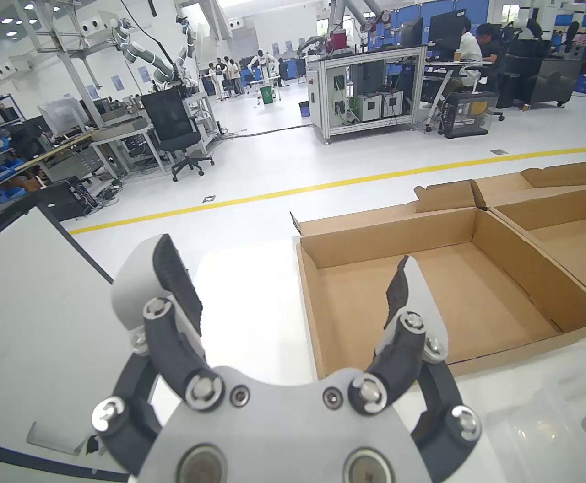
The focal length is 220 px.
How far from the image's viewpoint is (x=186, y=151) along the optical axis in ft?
10.31

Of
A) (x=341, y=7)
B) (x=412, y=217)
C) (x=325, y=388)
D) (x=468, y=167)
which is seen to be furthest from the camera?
(x=341, y=7)

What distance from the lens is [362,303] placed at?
33.3cm

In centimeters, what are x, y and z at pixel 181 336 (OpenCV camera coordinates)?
(-3.6, 3.2, 7.4)

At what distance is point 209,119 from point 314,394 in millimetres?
4640

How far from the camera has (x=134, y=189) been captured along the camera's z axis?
292.7 cm

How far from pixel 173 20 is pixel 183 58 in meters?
0.54

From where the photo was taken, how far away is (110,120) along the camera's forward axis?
3159mm

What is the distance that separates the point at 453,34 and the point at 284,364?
349.2cm

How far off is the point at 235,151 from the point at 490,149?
10.372 feet

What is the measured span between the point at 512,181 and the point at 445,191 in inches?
12.66

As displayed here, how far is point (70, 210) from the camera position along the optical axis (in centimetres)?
253.5

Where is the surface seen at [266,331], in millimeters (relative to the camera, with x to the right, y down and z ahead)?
(-31, 136, 343)

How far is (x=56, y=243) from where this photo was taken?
409mm

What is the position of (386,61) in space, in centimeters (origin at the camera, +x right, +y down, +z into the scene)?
(139.2, -255.5, 290.0)

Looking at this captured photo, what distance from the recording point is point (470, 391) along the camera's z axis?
22.3 centimetres

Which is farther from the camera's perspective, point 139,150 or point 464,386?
point 139,150

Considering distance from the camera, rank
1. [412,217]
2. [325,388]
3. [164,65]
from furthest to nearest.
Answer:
[164,65], [412,217], [325,388]

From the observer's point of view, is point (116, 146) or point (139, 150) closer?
point (116, 146)

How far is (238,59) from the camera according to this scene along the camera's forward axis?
5.44 m

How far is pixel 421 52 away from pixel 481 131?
114.7 centimetres

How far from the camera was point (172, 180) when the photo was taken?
2.89m

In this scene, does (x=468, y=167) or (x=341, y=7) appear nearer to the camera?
(x=468, y=167)
